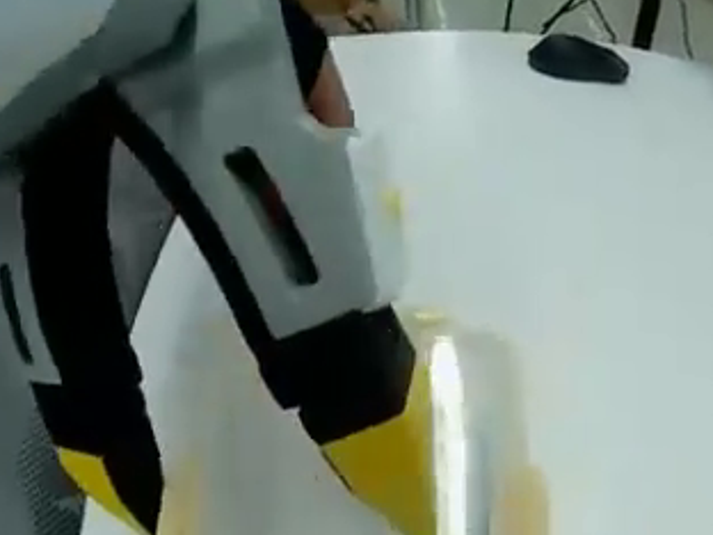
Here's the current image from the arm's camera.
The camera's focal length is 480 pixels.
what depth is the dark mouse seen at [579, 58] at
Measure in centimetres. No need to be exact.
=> Approximately 41 cm.
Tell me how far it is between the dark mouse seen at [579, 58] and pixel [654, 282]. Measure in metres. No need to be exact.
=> Best guess: 0.27 m.
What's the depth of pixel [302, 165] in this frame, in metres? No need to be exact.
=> 0.08 m.
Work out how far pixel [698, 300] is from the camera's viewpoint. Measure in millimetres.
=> Around 240 mm.
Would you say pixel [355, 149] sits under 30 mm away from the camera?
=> nope
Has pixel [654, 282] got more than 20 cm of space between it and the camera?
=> yep
